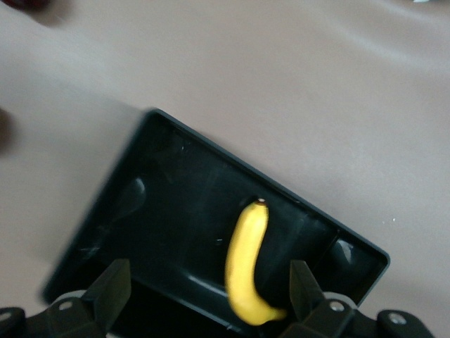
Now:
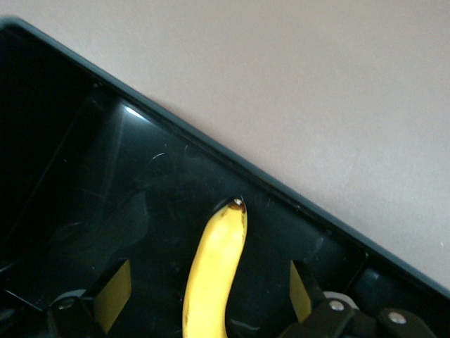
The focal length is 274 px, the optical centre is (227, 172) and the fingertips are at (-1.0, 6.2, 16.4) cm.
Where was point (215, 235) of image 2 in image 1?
[248, 221]
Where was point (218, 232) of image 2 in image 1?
[250, 220]
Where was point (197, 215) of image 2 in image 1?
[233, 208]
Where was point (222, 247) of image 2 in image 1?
[253, 228]
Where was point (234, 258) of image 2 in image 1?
[260, 235]
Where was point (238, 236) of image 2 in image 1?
[262, 222]
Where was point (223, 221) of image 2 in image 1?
[253, 212]
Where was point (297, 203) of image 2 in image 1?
[296, 200]
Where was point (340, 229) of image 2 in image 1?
[322, 216]
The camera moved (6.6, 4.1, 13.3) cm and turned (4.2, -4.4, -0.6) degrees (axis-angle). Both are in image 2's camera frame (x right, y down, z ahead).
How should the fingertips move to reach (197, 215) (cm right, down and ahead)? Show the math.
Same point in image 1: (233, 208)
Lens distortion: small
Without the rotation = (233, 208) rotated by (-4.2, 4.4, 0.6) degrees = (254, 229)
Disparity in x = 254 - 197 = 57 px
Pixels from centre = 254 - 227 = 27 px
Depth = (focal length * move right - pixels from centre * move ahead) / disparity = (274 * 6.6 - 27 * 13.3) / 57 = (1808.4 - 359.1) / 57 = 1449.3 / 57 = 25.4 cm
Right of the camera = (x - centre x) * depth / focal length = (197 - 227) * 25.4 / 274 = -2.8 cm
Down from the camera = (y - centre y) * depth / focal length = (215 - 172) * 25.4 / 274 = 4.0 cm
Offset = (right, down, depth) - fingertips = (-2.8, 4.0, 25.4) - (-1.0, 6.2, 16.4) = (-1.8, -2.2, 9.0) cm
Between the fingers? no
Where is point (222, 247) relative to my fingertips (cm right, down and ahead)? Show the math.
Same point in image 1: (253, 228)
Lens distortion: small
Without the rotation = (253, 228) rotated by (-4.2, 4.4, 0.6) degrees = (274, 250)
Disparity in x = 274 - 222 = 52 px
Pixels from centre = 274 - 227 = 47 px
Depth = (focal length * move right - pixels from centre * move ahead) / disparity = (274 * 6.6 - 47 * 13.3) / 52 = (1808.4 - 625.1) / 52 = 1183.3 / 52 = 22.8 cm
Right of the camera = (x - centre x) * depth / focal length = (222 - 227) * 22.8 / 274 = -0.4 cm
Down from the camera = (y - centre y) * depth / focal length = (247 - 172) * 22.8 / 274 = 6.2 cm
Offset = (right, down, depth) - fingertips = (-0.4, 6.2, 22.8) - (-1.0, 6.2, 16.4) = (0.6, 0.0, 6.4) cm
Between the fingers? no
